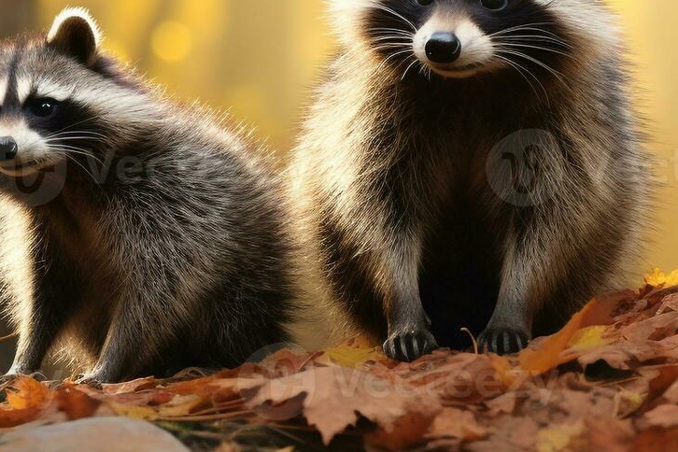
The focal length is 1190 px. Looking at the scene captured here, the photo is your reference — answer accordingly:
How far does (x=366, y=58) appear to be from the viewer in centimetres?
510

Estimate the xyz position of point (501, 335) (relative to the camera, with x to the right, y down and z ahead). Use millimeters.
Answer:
(649, 439, 4788)

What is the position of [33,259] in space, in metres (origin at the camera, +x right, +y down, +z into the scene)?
(-1.37, 0.15, 5.35)

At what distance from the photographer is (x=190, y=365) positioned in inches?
206

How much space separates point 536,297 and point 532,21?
1.15m

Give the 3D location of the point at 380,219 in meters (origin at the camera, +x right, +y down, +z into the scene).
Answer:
(0.18, -0.03, 5.09)

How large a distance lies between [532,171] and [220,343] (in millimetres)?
1556

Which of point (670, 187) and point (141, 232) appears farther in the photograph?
point (670, 187)

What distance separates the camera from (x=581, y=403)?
337 centimetres

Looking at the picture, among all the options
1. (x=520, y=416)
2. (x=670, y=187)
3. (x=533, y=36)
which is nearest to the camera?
(x=520, y=416)

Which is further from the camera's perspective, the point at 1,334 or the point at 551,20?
the point at 1,334

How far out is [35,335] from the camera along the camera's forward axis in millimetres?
5348

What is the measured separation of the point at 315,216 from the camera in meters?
5.47

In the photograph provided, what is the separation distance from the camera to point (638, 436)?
297 centimetres

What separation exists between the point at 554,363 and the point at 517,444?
508mm

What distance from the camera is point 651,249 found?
6.26 m

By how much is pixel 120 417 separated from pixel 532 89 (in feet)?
7.89

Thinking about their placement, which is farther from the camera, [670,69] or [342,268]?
[670,69]

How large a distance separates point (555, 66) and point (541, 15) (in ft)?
0.74

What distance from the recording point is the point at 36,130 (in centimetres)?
489

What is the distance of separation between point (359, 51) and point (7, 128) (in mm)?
1514

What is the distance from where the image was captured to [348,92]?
5.24 m

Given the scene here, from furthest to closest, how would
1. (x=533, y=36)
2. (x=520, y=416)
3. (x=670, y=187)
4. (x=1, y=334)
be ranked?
(x=670, y=187) → (x=1, y=334) → (x=533, y=36) → (x=520, y=416)
